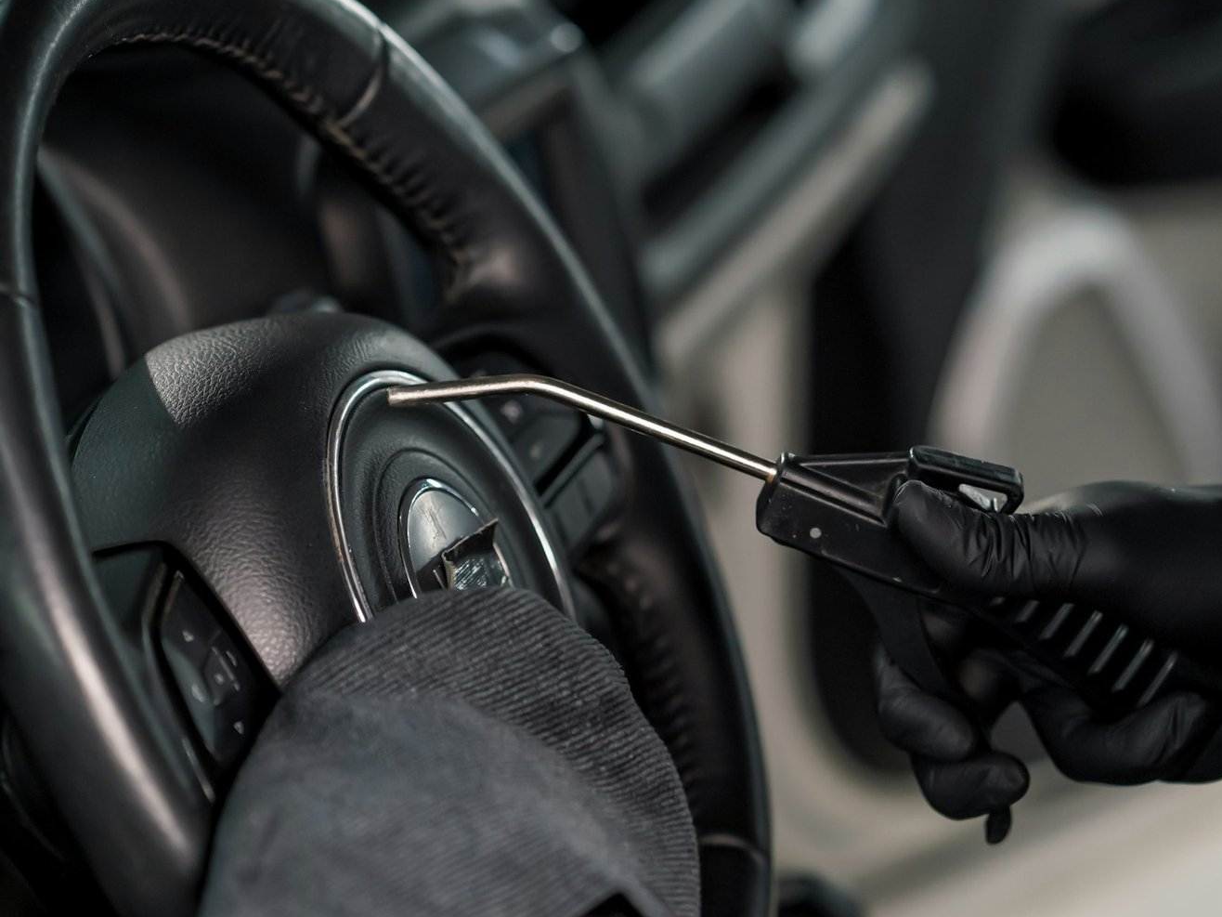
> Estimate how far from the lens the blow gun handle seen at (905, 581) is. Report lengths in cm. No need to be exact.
76 centimetres
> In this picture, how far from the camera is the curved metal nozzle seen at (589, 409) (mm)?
749 millimetres
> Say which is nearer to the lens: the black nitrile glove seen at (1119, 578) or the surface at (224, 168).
the black nitrile glove seen at (1119, 578)
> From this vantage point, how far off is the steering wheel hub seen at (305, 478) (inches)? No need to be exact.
28 inches
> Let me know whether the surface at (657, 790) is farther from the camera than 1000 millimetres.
no
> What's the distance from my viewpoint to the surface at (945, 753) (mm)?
804 millimetres
